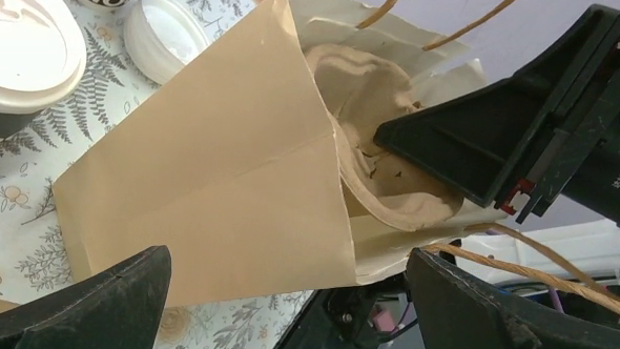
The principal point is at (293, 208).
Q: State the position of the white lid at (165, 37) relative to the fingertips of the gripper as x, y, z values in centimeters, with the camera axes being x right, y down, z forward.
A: (-12.6, -18.8, 25.8)
